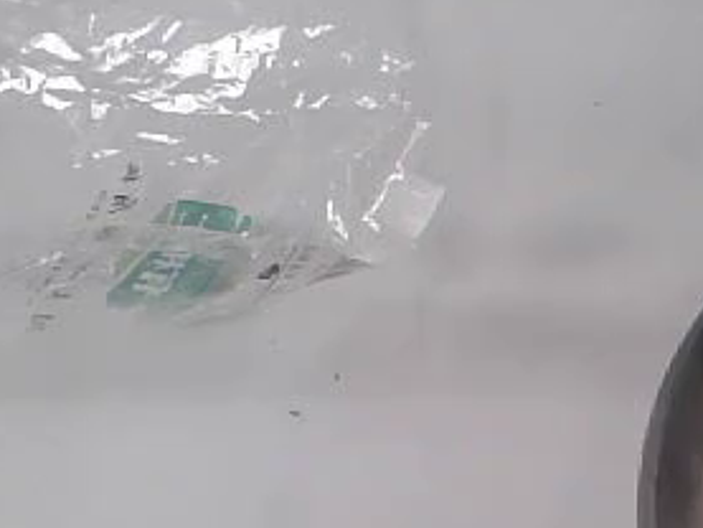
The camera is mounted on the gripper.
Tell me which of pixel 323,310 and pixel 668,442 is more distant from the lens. Pixel 323,310
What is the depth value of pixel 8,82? 41 centimeters
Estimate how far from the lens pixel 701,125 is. 37 centimeters
